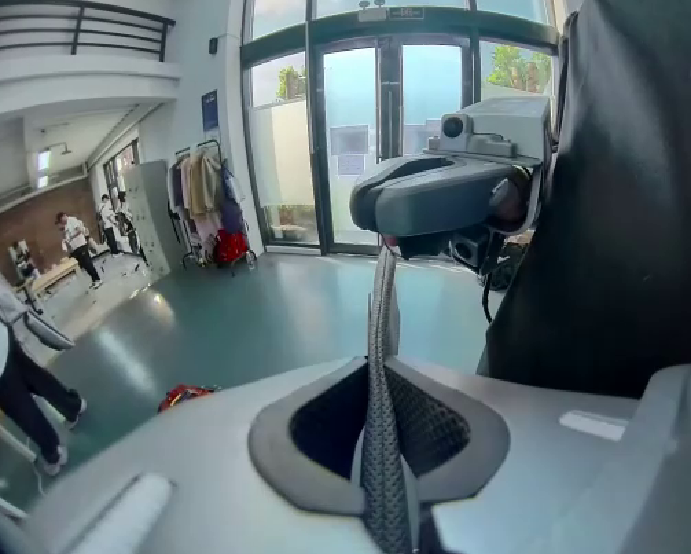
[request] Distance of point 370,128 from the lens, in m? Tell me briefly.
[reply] Maybe 1.57 metres.
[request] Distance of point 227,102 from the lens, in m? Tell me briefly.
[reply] Maybe 1.53 metres.
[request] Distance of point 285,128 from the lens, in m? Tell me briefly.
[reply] Maybe 1.79 metres.
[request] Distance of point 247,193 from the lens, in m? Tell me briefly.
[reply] Maybe 2.15 metres.
